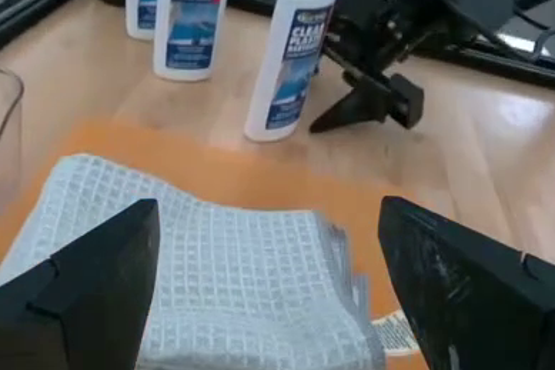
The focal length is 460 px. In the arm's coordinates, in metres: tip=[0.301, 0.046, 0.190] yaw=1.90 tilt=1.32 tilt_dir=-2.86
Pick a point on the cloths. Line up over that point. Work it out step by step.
Cloths: pixel (190, 256)
Where the gripper would land: below the picture
Gap right in the picture ~ -0.008 m
Gap up in the picture ~ 0.086 m
Picture right, in the arm's axes = (cos(yaw), sin(yaw)) = (cos(1.90), sin(1.90)) = (-0.323, 0.946)
Picture up, in the arm's axes = (-sin(yaw), cos(yaw)) = (-0.946, -0.323)
Move = gap right * picture right + gap up * picture up = -0.008 * (-0.323, 0.946) + 0.086 * (-0.946, -0.323) = (-0.079, -0.035) m
New position = tip + move = (0.301, 0.046) + (-0.079, -0.035) = (0.222, 0.011) m
Distance to move = sqrt((-0.079)**2 + (-0.035)**2) = 0.086 m
Already lined up (within 0.02 m)? 0.086 >= 0.02, so no
